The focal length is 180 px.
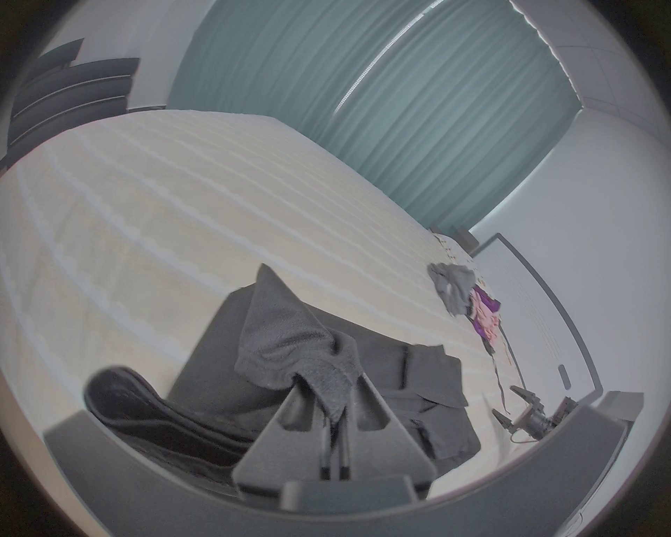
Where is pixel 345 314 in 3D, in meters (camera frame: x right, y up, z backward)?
(0.015, -0.065, -0.255)

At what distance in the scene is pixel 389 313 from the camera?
0.320m

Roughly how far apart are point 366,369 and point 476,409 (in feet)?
1.220

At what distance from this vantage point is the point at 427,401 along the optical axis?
0.217 meters

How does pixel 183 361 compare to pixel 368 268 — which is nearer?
pixel 183 361

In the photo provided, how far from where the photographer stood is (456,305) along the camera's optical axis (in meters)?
0.496

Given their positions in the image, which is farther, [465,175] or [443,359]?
[465,175]

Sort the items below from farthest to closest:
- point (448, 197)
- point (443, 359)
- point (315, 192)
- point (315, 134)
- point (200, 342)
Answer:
point (448, 197) → point (315, 134) → point (315, 192) → point (443, 359) → point (200, 342)

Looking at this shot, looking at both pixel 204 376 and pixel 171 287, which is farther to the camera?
pixel 171 287

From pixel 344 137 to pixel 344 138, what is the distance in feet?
0.038

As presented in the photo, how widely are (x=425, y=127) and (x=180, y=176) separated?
161.1 cm

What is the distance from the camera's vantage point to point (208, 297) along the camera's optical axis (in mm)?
157

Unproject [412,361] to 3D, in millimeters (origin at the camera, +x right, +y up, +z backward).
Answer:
(120, -143, -248)

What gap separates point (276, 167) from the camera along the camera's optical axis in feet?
1.389

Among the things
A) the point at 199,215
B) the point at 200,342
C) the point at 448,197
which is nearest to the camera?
the point at 200,342

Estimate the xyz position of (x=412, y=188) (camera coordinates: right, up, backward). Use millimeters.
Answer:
(679, 709, -1446)

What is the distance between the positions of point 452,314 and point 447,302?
43mm

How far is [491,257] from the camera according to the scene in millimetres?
1224

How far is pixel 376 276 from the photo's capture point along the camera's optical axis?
372mm

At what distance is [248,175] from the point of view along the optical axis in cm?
32.7

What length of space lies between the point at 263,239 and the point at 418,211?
168.6 cm

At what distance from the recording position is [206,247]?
7.32 inches

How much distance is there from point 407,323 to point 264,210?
336 millimetres
